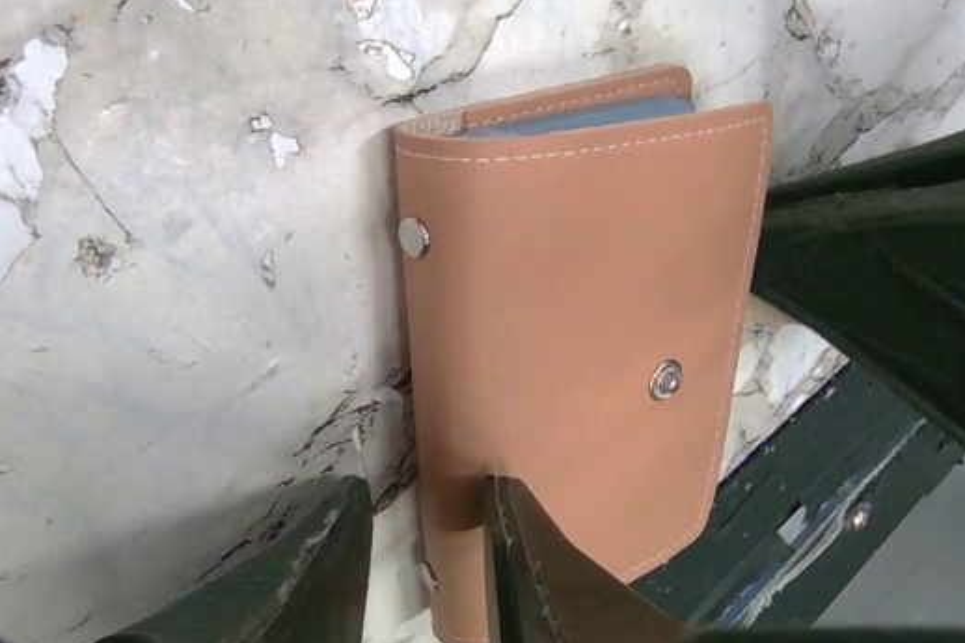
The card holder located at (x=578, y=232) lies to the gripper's right.
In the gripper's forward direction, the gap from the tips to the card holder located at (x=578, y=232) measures 26 mm.
